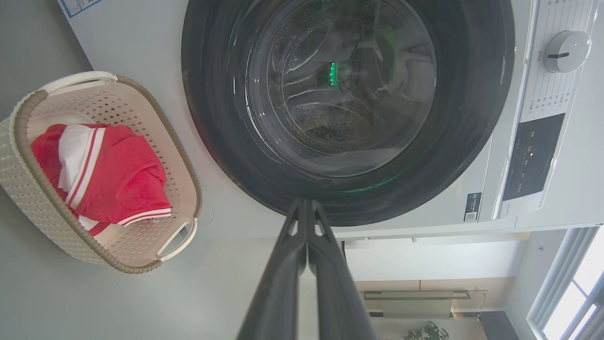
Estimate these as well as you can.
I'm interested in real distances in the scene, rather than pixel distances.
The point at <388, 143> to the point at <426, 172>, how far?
~3.1 in
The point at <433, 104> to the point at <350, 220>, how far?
~9.4 in
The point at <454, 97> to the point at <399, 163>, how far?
~5.0 in
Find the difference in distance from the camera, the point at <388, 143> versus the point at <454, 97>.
~2.8 in
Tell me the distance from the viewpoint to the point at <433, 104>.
~14.3 in
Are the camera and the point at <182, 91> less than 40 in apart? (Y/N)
Y
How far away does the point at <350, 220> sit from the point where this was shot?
~16.8 in
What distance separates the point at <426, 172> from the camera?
~15.0 in
